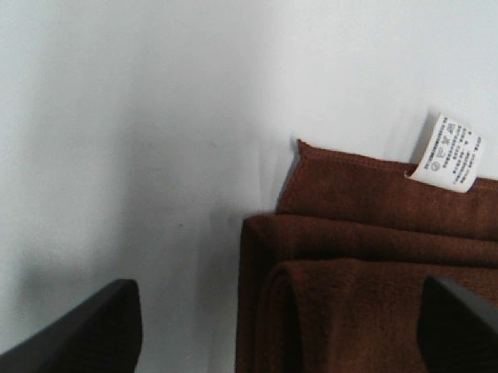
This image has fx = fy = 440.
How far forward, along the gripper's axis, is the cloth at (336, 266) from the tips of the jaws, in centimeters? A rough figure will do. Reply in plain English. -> The forward offset of the cloth at (336, 266) from the gripper's fingertips along the approach axis is 2 cm.
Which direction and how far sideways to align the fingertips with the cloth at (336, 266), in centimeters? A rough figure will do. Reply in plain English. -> I need to move sideways to line up with the cloth at (336, 266), and the move is 2 cm to the right.
